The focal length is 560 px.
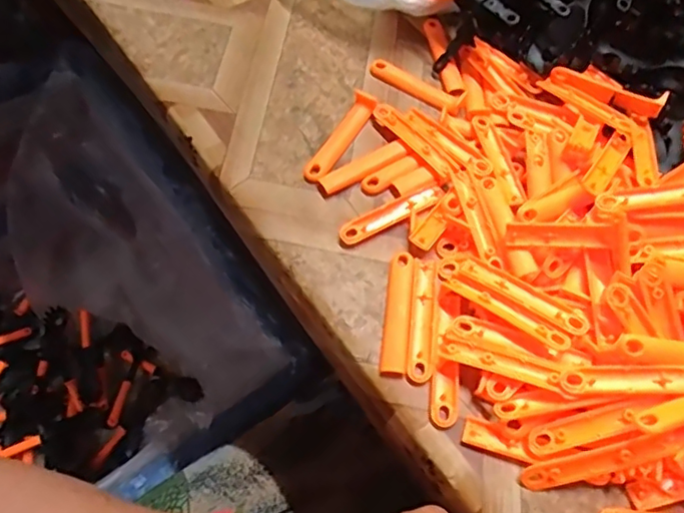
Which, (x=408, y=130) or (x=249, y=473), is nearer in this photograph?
(x=408, y=130)

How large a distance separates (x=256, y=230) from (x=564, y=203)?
193mm

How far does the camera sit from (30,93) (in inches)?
32.02

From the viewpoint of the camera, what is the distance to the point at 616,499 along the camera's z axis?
0.924 feet

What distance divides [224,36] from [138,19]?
0.065 meters

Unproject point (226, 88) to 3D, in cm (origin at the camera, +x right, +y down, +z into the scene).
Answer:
(-8.3, -12.2, 41.1)

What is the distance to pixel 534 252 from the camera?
33.0cm

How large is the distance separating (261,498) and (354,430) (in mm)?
85

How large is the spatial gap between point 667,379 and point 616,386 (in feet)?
0.084

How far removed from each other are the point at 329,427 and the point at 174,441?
0.746 ft

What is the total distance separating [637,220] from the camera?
0.314 m

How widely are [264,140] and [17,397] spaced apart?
83.5cm

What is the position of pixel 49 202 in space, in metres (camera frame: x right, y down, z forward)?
(-0.480, -0.088, 0.945)

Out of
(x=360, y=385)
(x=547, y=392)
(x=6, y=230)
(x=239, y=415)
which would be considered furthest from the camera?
(x=6, y=230)

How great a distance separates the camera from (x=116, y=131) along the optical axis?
2.618 feet

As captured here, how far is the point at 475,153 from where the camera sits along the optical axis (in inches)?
14.65

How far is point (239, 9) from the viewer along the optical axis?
446 millimetres

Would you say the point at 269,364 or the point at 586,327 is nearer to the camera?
the point at 586,327

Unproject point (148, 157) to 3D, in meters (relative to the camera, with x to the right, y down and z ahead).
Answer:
(-0.256, -0.131, 0.758)

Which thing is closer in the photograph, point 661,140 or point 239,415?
point 661,140

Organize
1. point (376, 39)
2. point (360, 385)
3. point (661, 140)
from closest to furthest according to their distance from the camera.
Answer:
point (360, 385) < point (661, 140) < point (376, 39)

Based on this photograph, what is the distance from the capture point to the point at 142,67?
0.418 metres

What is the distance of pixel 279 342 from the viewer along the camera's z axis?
2.077 feet
